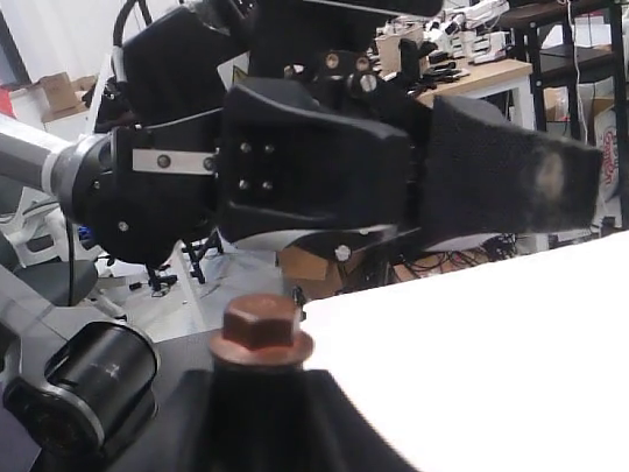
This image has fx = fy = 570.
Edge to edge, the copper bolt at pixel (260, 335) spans 16 millimeters.
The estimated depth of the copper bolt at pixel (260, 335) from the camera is 104 millimeters.
